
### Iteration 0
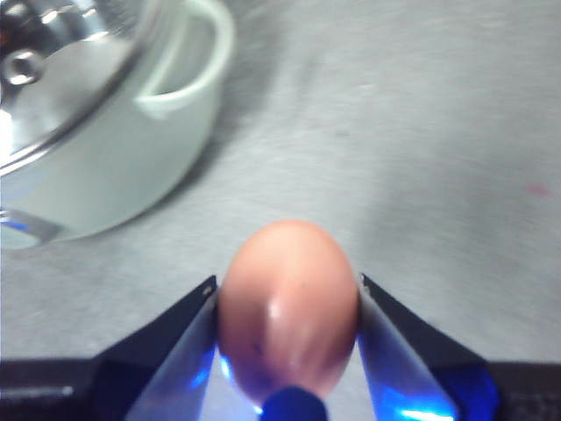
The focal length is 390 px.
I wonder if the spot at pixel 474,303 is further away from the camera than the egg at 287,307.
Yes.

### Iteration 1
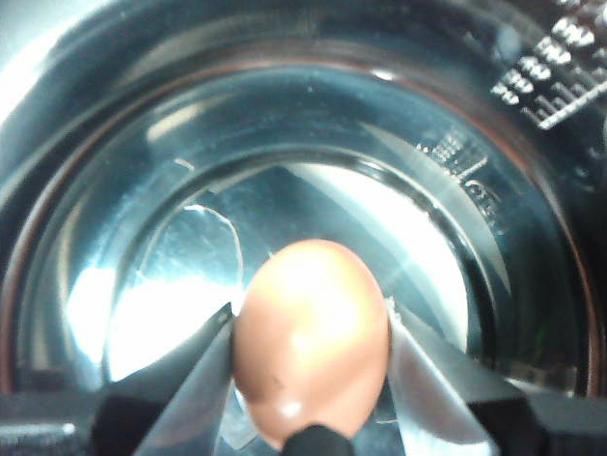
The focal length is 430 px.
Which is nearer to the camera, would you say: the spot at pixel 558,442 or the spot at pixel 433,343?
The spot at pixel 558,442.
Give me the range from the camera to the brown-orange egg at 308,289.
Approximately 0.115 metres.

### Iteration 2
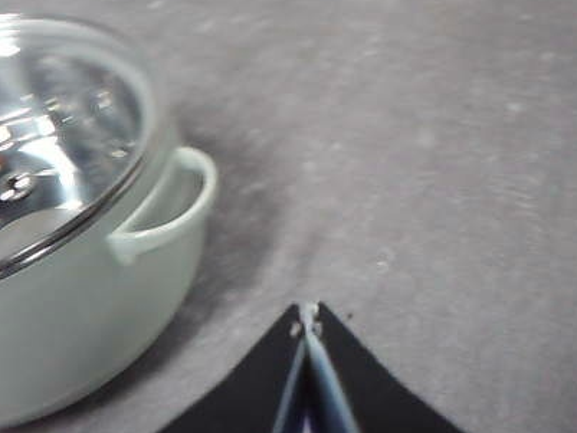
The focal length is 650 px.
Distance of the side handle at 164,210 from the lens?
Approximately 0.354 metres.
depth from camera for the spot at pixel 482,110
Approximately 0.550 metres.
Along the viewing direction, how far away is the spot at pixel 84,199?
Approximately 0.491 metres.
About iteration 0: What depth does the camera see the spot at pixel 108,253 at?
Approximately 0.324 metres.
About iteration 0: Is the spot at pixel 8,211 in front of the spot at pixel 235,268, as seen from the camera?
No.
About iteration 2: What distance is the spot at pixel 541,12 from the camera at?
Approximately 0.643 metres.
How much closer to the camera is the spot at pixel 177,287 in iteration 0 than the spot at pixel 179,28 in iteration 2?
0.374 metres.
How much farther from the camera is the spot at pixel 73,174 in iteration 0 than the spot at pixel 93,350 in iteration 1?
0.063 metres.
